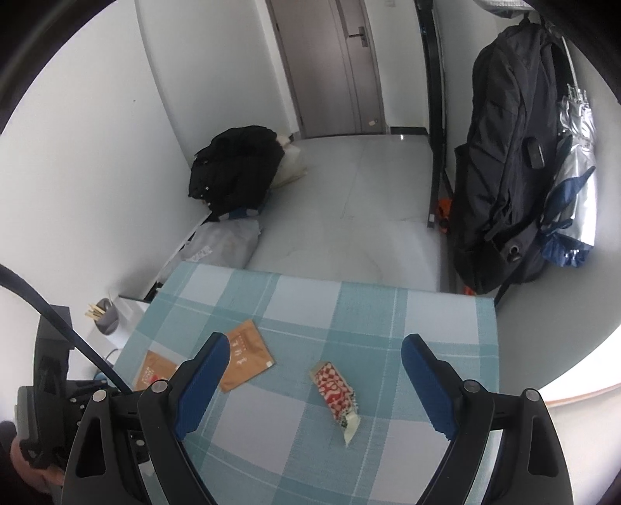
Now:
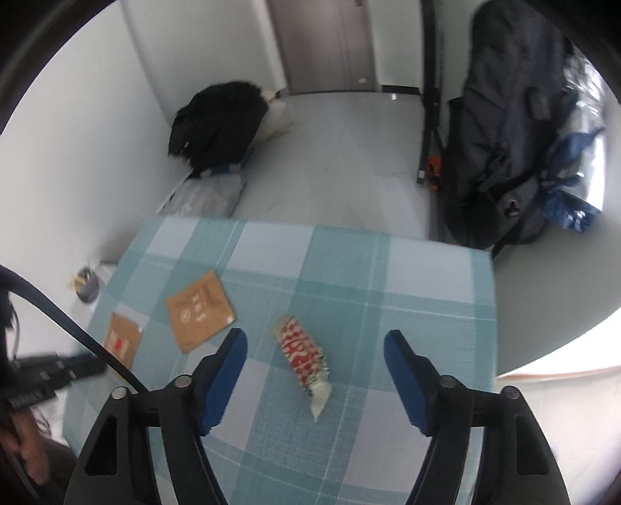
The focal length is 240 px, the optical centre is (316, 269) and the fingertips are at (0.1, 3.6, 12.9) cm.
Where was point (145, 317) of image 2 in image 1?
[182, 357]
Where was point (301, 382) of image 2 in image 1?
[335, 415]
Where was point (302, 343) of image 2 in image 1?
[335, 384]
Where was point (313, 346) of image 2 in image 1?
[345, 386]
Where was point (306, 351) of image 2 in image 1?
[339, 390]
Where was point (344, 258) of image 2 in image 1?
[369, 311]
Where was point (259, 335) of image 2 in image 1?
[297, 378]
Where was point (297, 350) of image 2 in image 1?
[331, 389]
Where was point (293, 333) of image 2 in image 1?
[328, 376]
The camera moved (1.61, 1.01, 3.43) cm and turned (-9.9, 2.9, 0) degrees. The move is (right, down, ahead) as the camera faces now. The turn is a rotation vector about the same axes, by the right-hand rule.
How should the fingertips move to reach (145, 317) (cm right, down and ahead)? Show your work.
Match in image 1: (182, 357)
Lens distortion: too large to triangulate
Depth ≈ 20.4 cm
Right of the camera ≈ -18.3 cm
Down from the camera ≈ 5.1 cm
Offset = (right, down, depth) − fingertips = (-18.3, 5.1, 20.4) − (0.1, 3.6, 12.9) = (-18.4, 1.5, 7.5) cm
Between the fingers? no
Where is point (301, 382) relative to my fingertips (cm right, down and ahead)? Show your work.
Match in image 1: (335, 415)
Lens distortion: too large to triangulate
Depth ≈ 14.9 cm
Right of the camera ≈ -1.0 cm
Down from the camera ≈ 7.5 cm
Offset = (right, down, depth) − fingertips = (-1.0, 7.5, 14.9) − (0.1, 3.6, 12.9) = (-1.1, 3.9, 2.0) cm
Between the fingers? no
